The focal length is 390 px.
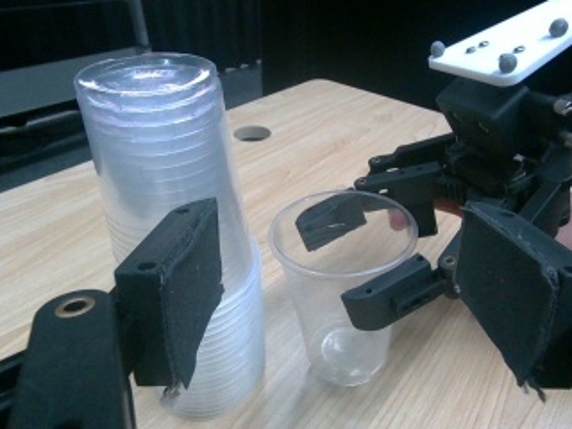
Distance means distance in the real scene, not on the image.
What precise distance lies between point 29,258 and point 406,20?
1161 mm

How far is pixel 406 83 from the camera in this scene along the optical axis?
120.9 cm

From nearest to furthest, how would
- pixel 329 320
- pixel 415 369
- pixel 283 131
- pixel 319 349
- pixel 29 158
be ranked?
1. pixel 329 320
2. pixel 319 349
3. pixel 415 369
4. pixel 283 131
5. pixel 29 158

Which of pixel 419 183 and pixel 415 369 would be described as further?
pixel 415 369

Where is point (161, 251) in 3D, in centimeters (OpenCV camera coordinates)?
(-2.4, 0.7, 7.6)

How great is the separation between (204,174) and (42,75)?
1625mm

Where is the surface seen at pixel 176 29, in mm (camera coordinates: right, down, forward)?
(-610, -1034, 2190)

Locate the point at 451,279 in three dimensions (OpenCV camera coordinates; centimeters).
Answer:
(7.0, 2.8, 16.1)

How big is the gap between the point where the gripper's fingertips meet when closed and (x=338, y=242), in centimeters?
11.3

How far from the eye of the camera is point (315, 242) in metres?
0.223

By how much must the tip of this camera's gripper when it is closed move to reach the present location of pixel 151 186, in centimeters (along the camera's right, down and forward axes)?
(-6.3, -1.8, 2.8)

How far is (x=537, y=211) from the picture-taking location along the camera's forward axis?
0.162m

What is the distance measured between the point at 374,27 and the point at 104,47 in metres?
1.381

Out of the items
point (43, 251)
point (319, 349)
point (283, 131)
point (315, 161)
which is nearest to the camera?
point (319, 349)

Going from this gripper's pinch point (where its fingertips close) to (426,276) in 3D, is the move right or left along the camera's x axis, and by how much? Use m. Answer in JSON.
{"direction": "right", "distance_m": 0.045}

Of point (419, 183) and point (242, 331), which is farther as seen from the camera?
point (419, 183)

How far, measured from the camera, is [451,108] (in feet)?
0.614

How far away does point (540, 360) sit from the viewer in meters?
0.071

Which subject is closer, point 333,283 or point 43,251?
point 333,283

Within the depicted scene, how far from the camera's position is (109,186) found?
148mm

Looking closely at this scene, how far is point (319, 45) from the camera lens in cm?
142.5

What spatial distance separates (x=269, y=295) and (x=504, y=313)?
8.97 inches

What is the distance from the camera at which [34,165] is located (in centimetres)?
162.2

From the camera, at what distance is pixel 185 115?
0.134 m

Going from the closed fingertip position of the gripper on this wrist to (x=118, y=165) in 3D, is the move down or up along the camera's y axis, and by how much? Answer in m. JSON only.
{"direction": "up", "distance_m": 0.025}

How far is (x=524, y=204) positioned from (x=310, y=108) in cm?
46.6

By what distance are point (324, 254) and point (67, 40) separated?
2.038 metres
